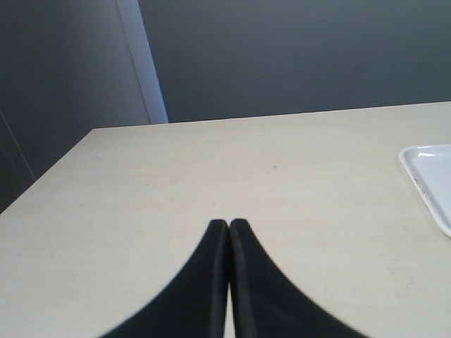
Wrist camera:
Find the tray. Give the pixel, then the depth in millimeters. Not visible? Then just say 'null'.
(430,179), 451 mm
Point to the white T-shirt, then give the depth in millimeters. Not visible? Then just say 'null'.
null
